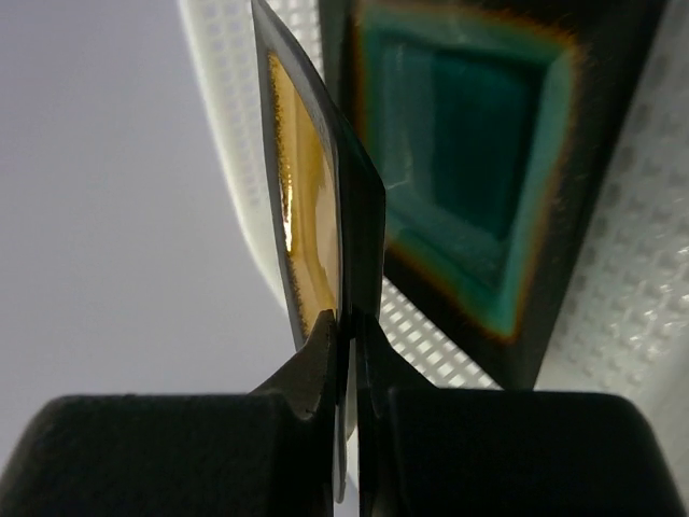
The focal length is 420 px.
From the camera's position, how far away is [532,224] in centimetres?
20.4

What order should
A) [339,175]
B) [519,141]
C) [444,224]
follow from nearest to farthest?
[339,175] → [519,141] → [444,224]

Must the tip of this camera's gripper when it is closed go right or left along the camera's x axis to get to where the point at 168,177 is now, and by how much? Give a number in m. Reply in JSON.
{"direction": "left", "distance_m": 0.202}

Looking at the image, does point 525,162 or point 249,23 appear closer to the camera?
point 525,162

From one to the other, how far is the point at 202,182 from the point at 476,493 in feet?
1.644

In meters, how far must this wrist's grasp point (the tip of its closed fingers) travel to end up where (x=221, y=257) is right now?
0.409

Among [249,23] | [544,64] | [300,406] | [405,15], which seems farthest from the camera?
[249,23]

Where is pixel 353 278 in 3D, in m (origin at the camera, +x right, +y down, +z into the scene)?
(0.001, 0.006, 0.139)

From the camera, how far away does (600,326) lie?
0.191 metres

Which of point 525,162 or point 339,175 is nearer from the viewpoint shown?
point 339,175

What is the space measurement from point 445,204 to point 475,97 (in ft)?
0.226

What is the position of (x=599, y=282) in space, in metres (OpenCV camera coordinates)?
(0.109, 0.009, 0.183)

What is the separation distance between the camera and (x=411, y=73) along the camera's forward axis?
23.9 cm

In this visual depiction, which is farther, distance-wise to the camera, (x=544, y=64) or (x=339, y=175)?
(x=544, y=64)

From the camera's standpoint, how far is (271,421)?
0.037m

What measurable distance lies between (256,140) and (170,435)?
1.081ft

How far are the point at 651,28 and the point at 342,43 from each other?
19.8 centimetres

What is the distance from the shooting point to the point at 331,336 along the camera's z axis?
0.121 meters

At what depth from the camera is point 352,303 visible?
5.51 inches

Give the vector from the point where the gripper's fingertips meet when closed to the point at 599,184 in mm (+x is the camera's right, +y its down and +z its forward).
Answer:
(101, -54, 18)

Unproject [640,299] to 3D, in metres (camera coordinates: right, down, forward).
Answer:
(0.117, 0.016, 0.169)

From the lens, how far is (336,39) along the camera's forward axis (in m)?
0.290

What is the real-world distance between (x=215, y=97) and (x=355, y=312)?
241mm

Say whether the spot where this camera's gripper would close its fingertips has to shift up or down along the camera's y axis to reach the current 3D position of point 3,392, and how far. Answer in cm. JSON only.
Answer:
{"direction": "down", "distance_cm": 13.6}

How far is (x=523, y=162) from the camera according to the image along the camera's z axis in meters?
0.195

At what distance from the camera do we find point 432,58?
22.1cm

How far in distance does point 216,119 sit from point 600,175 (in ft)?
0.861
